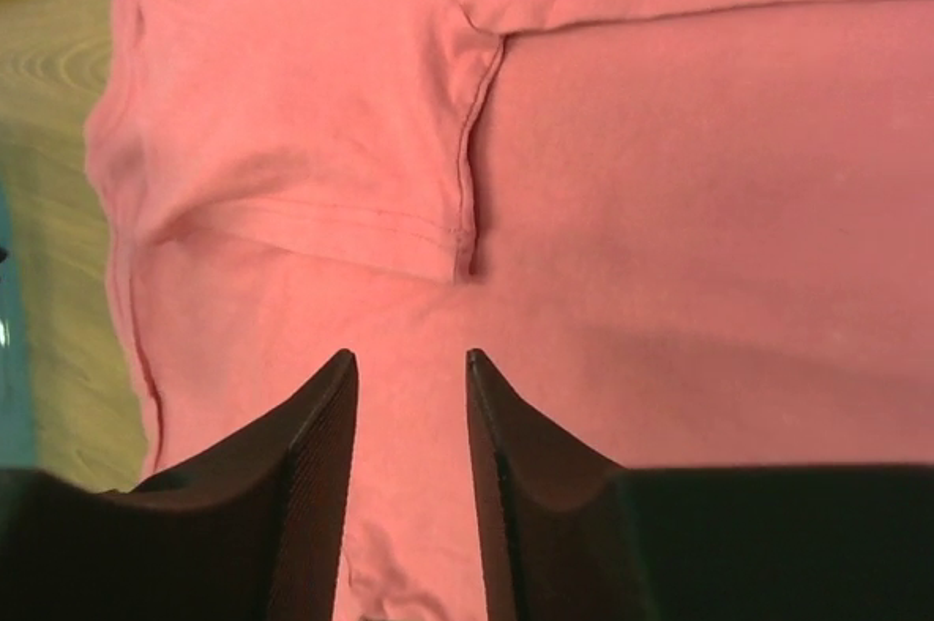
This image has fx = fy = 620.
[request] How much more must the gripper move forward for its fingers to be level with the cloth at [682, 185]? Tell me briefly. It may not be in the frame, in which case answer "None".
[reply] Approximately 5.6 cm.
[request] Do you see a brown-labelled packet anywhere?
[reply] no
